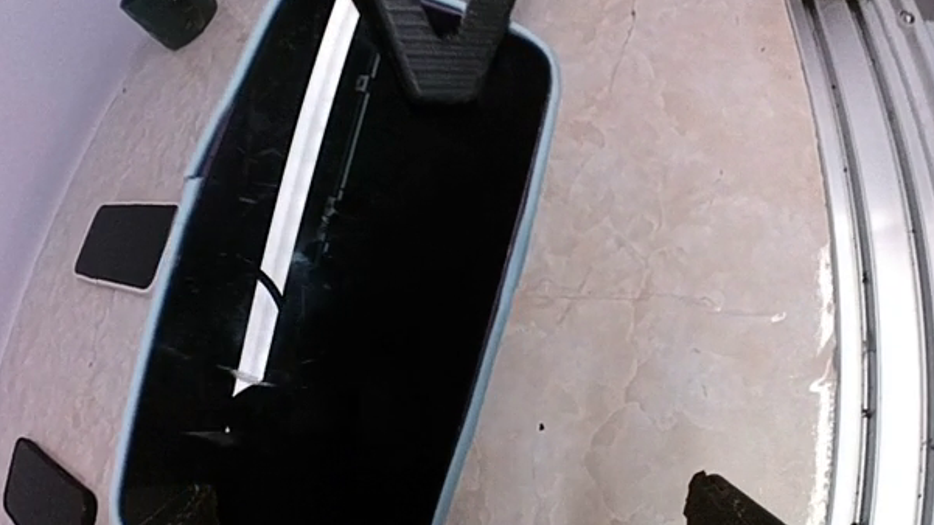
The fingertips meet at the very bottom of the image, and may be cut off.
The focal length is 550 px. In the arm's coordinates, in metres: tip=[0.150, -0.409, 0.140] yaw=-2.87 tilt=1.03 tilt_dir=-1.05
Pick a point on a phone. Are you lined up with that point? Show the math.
Phone: at (121, 252)
Going straight down, the gripper lands at: (581, 520)
Error right in the picture ≈ -0.336 m
Error up in the picture ≈ 0.197 m
Picture right, in the arm's axes = (cos(yaw), sin(yaw)) = (cos(-2.87), sin(-2.87)) = (-0.963, -0.268)
Picture up, in the arm's axes = (-sin(yaw), cos(yaw)) = (0.268, -0.963)
Move = error right * picture right + error up * picture up = -0.336 * (-0.963, -0.268) + 0.197 * (0.268, -0.963) = (0.376, -0.100) m
Goal = tip + move = (0.150, -0.409) + (0.376, -0.100) = (0.526, -0.509) m
Length of the move = sqrt(0.376^2 + (-0.100)^2) = 0.389 m
Lined up (within 0.02 m)? 0.389 >= 0.02, so no
